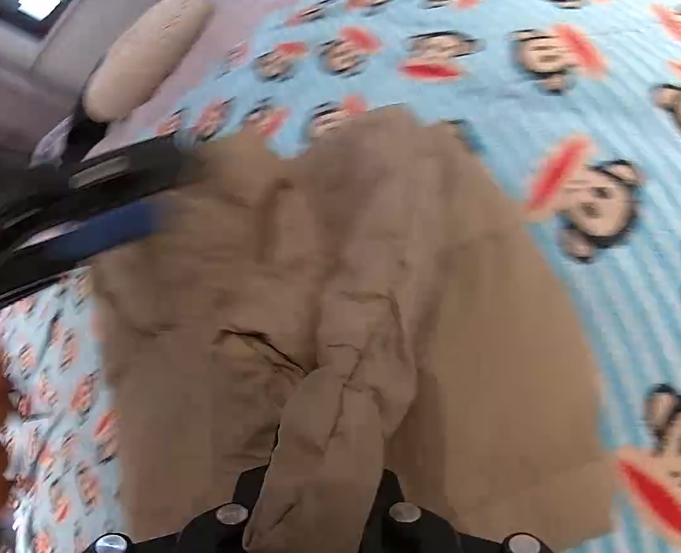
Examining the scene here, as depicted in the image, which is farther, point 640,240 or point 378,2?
point 378,2

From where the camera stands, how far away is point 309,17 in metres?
0.454

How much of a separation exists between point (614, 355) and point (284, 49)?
0.485m

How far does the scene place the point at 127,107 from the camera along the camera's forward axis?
2.328 feet

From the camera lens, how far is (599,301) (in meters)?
0.188

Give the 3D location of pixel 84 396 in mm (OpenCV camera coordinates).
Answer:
(-377, 165, 475)

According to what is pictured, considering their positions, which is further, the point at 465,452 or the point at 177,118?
the point at 177,118

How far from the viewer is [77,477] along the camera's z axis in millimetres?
429

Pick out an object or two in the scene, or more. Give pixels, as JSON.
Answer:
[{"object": "tan padded jacket", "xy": [300, 299]}]

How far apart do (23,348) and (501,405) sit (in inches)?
36.62

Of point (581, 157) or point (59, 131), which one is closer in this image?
point (581, 157)

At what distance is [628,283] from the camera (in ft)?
0.589

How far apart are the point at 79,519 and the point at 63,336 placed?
333 mm

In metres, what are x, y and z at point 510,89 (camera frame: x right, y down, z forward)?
(0.130, -0.147, 0.260)

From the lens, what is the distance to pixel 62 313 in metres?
0.617

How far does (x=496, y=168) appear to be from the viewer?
0.250 m

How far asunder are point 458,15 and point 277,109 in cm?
22.4

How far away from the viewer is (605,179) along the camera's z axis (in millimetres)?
200
